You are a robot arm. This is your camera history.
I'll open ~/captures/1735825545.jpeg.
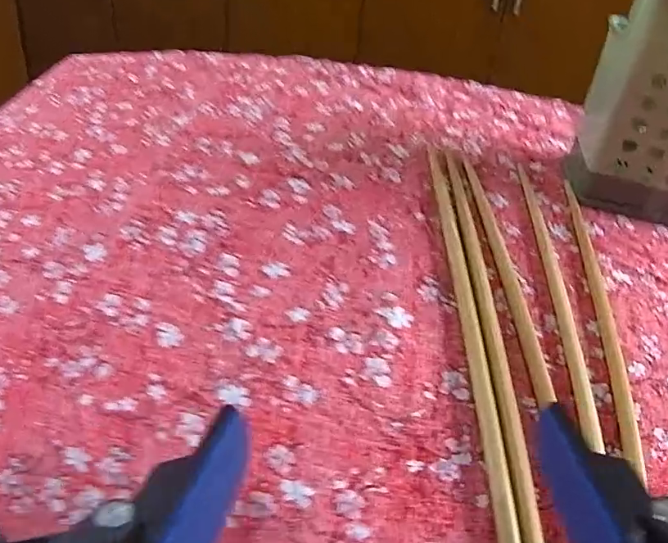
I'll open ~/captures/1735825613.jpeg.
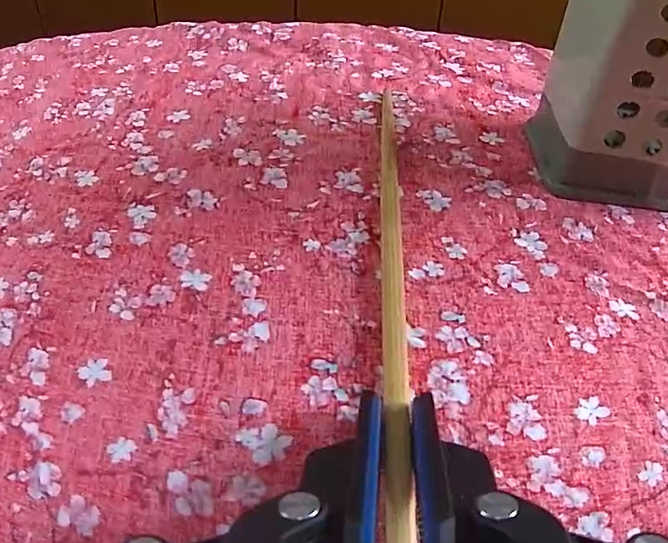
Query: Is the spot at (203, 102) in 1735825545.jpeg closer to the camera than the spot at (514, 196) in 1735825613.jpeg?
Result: No.
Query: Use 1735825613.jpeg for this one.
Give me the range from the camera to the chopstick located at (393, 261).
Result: 6 inches.
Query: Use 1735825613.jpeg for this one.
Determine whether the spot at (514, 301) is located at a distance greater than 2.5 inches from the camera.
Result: Yes.
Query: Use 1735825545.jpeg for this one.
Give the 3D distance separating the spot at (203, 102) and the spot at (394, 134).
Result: 5 inches.
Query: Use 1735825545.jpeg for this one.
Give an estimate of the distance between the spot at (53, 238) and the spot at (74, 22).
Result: 59 inches.
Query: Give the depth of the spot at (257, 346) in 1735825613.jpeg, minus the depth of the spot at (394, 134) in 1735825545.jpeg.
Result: -7 inches.
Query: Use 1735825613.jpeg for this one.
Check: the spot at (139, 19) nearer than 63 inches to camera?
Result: Yes.
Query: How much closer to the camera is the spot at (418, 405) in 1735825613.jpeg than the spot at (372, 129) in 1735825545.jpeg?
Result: 8 inches.
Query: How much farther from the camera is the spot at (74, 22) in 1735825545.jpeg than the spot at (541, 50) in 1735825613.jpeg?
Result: 40 inches.
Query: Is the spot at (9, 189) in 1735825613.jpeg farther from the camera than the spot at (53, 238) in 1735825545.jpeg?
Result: No.
